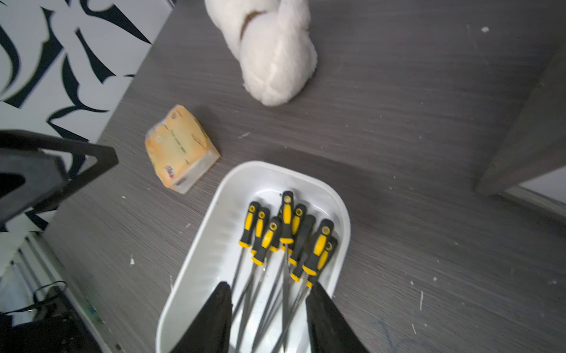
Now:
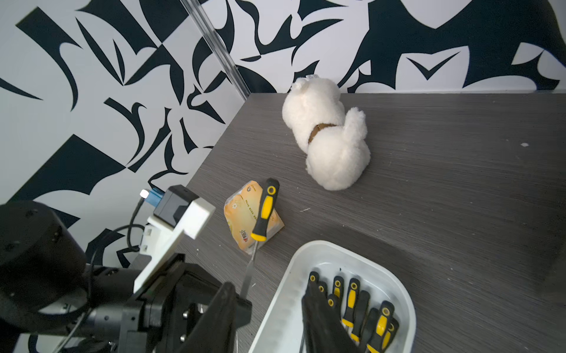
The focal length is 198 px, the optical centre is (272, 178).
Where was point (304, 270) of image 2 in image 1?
[240, 200]
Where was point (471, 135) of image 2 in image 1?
[431, 24]
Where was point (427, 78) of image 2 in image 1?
out of view
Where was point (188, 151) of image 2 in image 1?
[102, 80]
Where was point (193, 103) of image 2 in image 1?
[91, 6]
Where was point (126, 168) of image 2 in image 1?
[3, 101]
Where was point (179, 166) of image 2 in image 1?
[92, 101]
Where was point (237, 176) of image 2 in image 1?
[165, 106]
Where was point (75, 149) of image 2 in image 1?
out of view
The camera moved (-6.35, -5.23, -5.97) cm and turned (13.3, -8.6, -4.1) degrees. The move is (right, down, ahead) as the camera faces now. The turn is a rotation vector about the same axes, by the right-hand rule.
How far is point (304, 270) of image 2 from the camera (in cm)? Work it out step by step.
In image 1: (240, 200)
Lens distortion: small, but non-square pixels can throw off triangulation
Depth by eye ≈ 33.5 cm
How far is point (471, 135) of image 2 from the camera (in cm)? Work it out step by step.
In image 1: (431, 24)
Lens distortion: small, but non-square pixels can throw off triangulation
Depth by eye ≈ 34.5 cm
